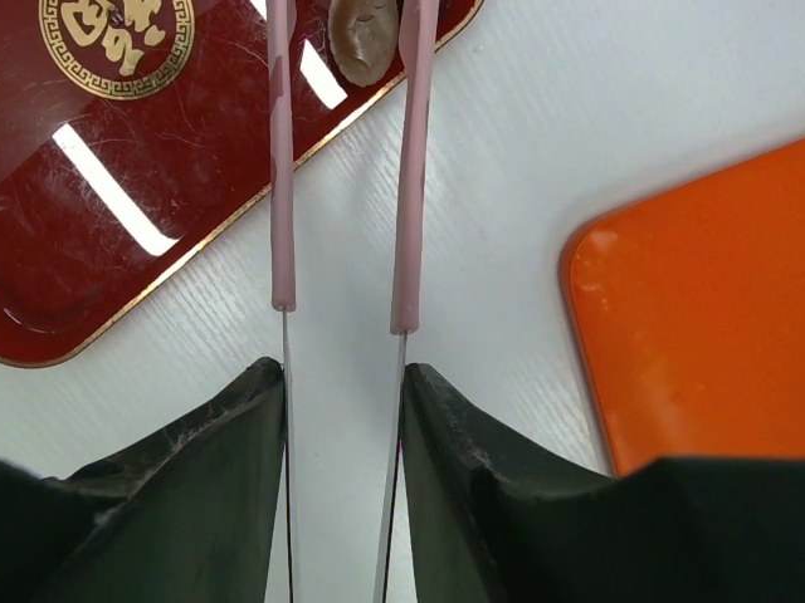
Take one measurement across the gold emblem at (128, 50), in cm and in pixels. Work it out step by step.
Actual span ≈ 5.1 cm
Opposite edges: (49, 50), (190, 50)
Span in the image = 190 − 49 = 141 px
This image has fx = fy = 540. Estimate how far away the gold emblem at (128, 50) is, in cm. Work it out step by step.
Depth = focal length × actual span / span in the image = 540 × 5.1 / 141 = 19.5 cm
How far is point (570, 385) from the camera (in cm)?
24.0
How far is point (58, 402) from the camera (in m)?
0.229
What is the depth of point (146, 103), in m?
0.202
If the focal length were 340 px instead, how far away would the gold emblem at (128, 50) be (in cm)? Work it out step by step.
Depth = focal length × actual span / span in the image = 340 × 5.1 / 141 = 12.3 cm
